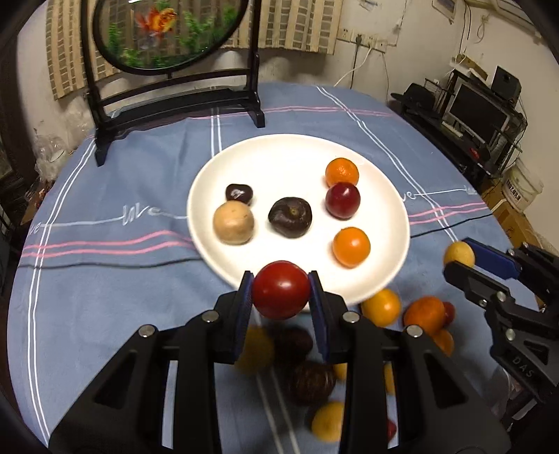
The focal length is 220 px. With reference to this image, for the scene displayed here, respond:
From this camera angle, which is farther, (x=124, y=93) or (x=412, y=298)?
(x=124, y=93)

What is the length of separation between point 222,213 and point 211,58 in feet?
3.20

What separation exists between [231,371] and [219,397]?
2.7cm

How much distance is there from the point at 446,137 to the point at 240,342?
1.33m

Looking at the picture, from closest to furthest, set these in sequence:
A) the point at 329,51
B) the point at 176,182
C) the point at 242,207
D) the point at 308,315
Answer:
the point at 308,315, the point at 242,207, the point at 176,182, the point at 329,51

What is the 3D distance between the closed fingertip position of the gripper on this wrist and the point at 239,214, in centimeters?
9.3

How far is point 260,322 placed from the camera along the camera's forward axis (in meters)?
0.17

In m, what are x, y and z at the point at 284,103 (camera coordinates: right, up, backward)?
(0.012, 0.278, -0.455)

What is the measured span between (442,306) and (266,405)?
18.5cm

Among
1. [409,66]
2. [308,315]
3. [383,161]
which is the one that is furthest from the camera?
[409,66]

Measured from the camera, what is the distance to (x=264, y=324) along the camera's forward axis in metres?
0.17

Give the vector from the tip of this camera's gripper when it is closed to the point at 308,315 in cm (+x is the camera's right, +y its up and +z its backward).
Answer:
(2.7, -5.1, -5.1)

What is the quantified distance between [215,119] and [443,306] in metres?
0.49

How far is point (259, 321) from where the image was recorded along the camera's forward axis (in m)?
0.17

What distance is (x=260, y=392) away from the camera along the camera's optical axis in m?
0.14

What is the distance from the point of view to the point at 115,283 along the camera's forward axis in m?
0.17

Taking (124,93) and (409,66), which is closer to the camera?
(124,93)

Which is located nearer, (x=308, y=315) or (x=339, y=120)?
(x=308, y=315)

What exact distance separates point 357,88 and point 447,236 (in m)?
1.15

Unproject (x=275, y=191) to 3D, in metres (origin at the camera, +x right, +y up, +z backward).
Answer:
(-0.005, 0.038, -0.270)

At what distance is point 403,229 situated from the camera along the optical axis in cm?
22.0

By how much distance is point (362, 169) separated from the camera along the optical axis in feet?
0.95

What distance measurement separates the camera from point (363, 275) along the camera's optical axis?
0.661 feet

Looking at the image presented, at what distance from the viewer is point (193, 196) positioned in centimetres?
21.7

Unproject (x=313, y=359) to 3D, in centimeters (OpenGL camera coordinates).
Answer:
(2.9, -11.6, -15.2)

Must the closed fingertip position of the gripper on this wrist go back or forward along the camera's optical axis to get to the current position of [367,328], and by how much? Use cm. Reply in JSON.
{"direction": "back", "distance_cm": 6.2}

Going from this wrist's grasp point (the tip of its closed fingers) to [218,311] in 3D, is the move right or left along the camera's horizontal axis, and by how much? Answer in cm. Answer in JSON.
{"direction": "left", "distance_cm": 2.6}
